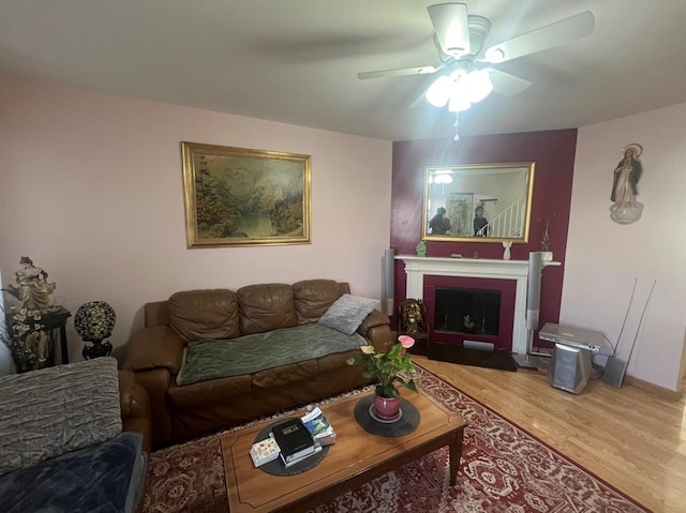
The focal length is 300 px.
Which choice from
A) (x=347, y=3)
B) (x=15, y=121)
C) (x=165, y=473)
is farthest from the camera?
(x=15, y=121)

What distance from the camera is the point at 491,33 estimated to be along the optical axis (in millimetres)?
1558

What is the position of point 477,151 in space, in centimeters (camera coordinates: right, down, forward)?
(153, -119, 341)

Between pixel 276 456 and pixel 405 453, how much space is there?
621 millimetres

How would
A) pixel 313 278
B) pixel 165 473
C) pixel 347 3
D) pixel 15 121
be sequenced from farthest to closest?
pixel 313 278 > pixel 15 121 > pixel 165 473 > pixel 347 3

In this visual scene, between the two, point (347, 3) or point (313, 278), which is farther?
point (313, 278)

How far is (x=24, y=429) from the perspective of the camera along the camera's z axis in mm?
1368

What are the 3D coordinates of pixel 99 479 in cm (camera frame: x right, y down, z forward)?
(-101, 93, 125)

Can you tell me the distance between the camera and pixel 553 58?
5.76 feet

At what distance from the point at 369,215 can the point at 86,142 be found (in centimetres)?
275

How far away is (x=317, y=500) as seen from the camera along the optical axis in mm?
1271

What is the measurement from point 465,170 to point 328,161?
1.58m

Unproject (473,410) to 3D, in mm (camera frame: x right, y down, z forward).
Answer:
(1043, 1237, 2400)

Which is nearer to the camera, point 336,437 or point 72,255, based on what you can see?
point 336,437

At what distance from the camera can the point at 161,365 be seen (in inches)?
77.8

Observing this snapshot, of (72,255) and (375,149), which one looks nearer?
(72,255)

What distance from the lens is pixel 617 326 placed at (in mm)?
2924

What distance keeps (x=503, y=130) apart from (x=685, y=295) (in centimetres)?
215

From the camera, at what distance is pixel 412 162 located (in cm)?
368

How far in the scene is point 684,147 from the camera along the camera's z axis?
2.46 meters

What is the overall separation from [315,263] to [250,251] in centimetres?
75

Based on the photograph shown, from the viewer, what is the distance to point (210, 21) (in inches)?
57.9

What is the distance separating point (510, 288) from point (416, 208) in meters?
1.42
